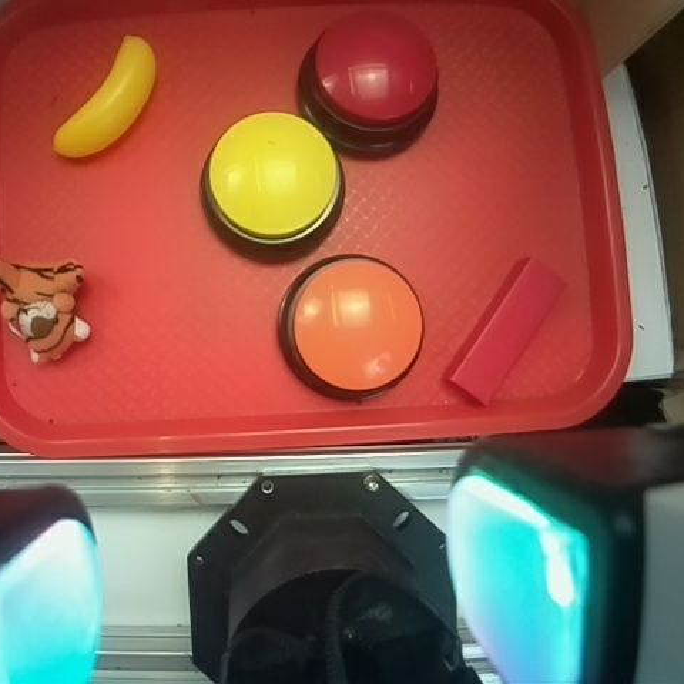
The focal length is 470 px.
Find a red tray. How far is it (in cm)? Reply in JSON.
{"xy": [190, 406], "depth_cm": 29.8}
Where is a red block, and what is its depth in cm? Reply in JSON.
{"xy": [505, 328], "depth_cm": 29.4}
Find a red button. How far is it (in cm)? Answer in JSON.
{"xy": [374, 73], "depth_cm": 27.1}
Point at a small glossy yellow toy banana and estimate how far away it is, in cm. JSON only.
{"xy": [106, 96], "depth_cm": 28.6}
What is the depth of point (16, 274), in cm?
27.8
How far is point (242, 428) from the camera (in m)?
0.289
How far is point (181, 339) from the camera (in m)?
0.298
